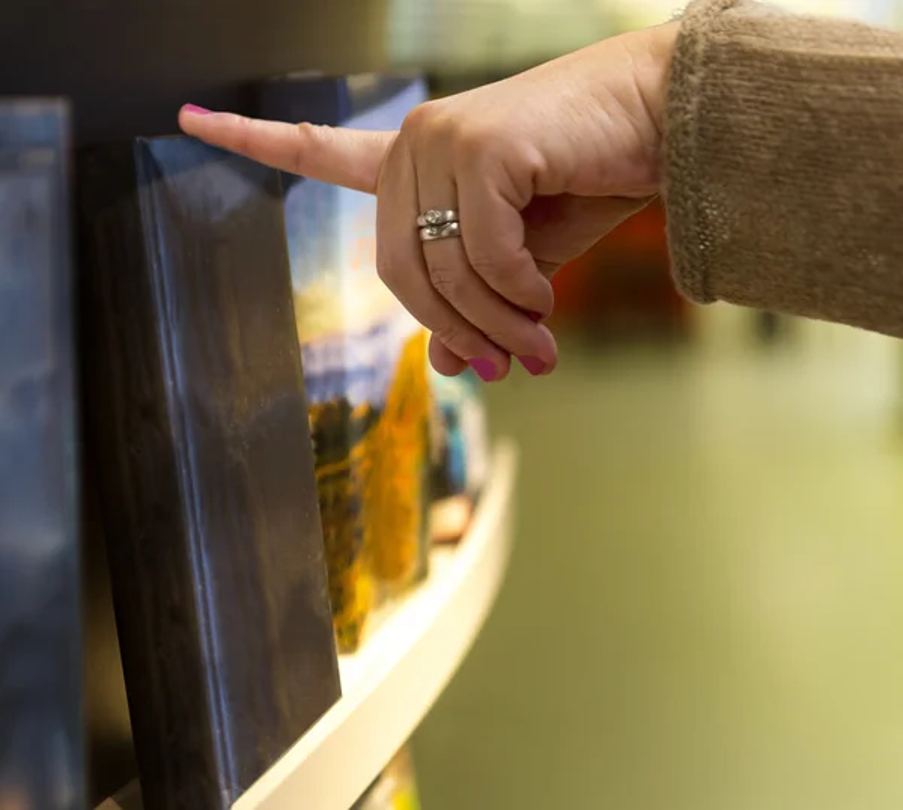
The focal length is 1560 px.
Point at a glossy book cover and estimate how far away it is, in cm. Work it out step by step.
Pixel: (358, 360)
Opposite edges: (331, 80), (358, 640)
Apparent size = sqrt((358 - 331)^2 + (640 - 80)^2) = 561 px
Actual size: about 24.0 cm
Depth = focal length * actual size / apparent size = 1560 * 24.0 / 561 = 66.7 cm
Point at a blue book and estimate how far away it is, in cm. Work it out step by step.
Pixel: (202, 467)
Opposite edges: (175, 137), (234, 801)
Apparent size = sqrt((234 - 175)^2 + (801 - 137)^2) = 667 px
Actual size: about 22.5 cm
Depth = focal length * actual size / apparent size = 1560 * 22.5 / 667 = 52.6 cm
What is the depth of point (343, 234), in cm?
65.4
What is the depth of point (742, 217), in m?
0.478
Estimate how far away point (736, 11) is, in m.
0.479
